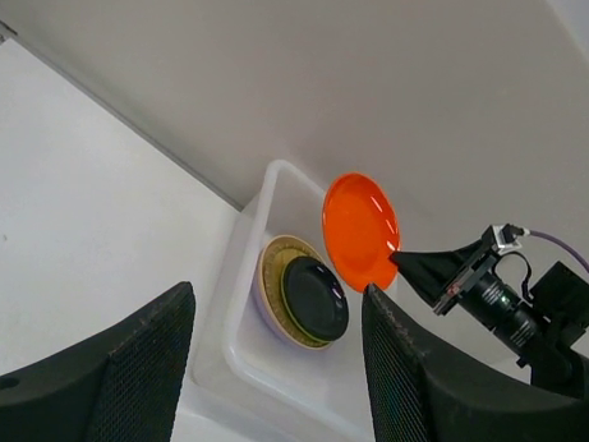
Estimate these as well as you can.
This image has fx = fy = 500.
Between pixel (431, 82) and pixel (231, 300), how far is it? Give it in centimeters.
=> 40.2
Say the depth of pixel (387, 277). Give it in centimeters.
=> 61.8
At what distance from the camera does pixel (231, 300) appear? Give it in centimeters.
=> 58.7
